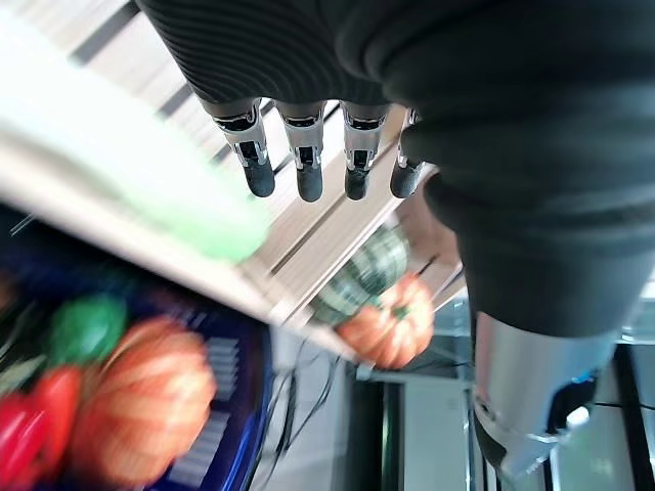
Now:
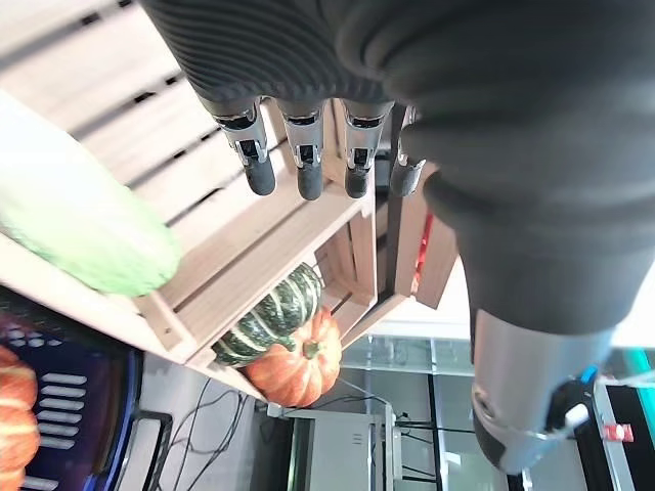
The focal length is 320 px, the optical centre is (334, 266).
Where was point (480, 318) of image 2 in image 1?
on the gripper
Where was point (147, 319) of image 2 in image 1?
[248, 283]
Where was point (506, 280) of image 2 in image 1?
on the gripper
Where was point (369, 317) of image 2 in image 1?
[461, 278]
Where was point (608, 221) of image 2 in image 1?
on the gripper
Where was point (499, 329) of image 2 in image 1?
on the gripper
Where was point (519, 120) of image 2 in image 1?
on the gripper
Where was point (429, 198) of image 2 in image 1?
on the gripper
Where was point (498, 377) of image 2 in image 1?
on the gripper
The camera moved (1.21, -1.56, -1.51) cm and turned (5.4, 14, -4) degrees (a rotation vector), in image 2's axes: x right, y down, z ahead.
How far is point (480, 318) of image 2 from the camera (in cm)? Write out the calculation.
Match in image 1: it moves with the camera, so can't triangulate
Depth ≈ 7.3 cm
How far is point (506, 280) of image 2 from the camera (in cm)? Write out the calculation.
Match in image 1: it moves with the camera, so can't triangulate
Depth ≈ 6.2 cm
